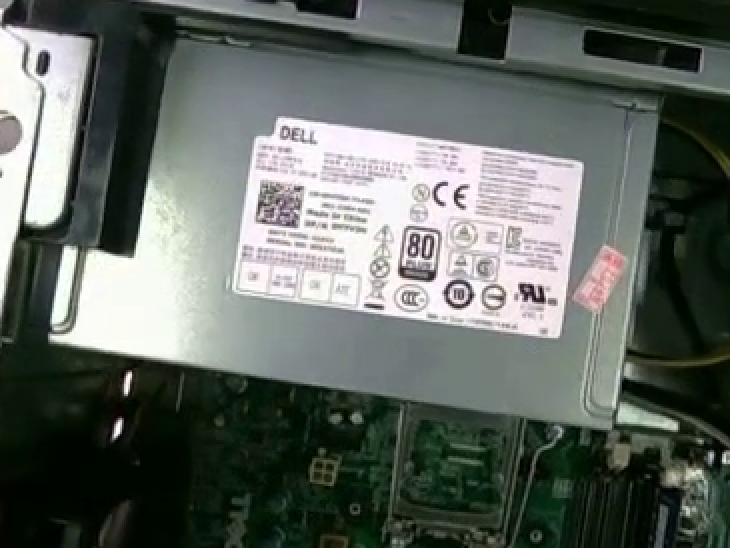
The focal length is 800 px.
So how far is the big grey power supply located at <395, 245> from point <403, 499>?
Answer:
The distance separating the big grey power supply located at <395, 245> and point <403, 499> is roughly 6.3 inches.
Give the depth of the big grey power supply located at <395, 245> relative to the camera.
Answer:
The big grey power supply located at <395, 245> lies at roughly 7.4 inches from the camera.
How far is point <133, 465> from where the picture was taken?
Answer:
The distance from the camera to point <133, 465> is 10.1 inches.
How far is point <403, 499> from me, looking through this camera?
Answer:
The range from the camera to point <403, 499> is 12.4 inches.
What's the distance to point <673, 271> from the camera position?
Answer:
The z-distance from the camera to point <673, 271> is 13.0 inches.
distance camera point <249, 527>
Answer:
In this image, the depth of point <249, 527> is roughly 12.8 inches.
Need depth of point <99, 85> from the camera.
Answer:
The z-distance from the camera to point <99, 85> is 7.2 inches.
